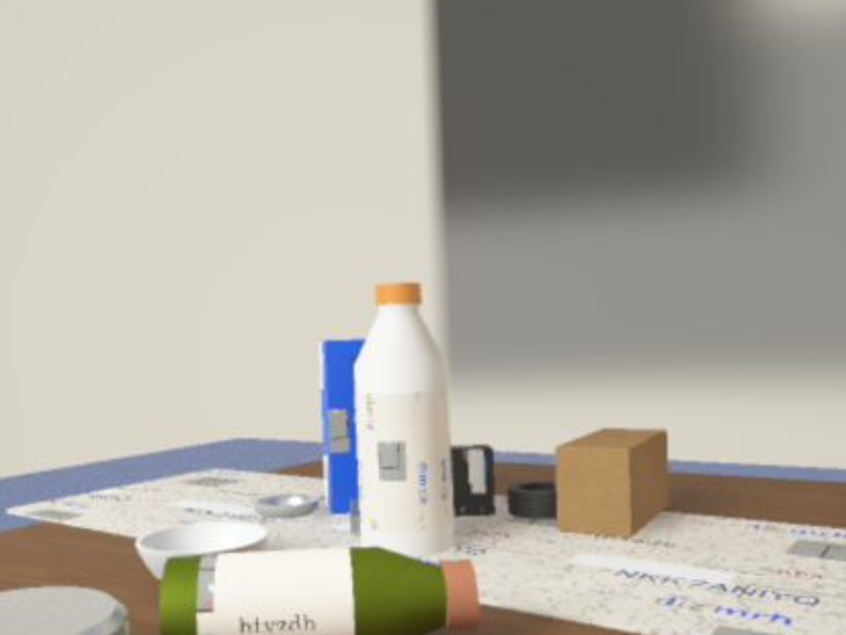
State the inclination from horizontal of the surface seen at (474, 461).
90 deg
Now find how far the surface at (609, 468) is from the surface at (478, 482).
109 mm
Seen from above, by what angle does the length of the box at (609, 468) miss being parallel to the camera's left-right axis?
62 deg
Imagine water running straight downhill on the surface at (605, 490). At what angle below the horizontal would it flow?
90 deg
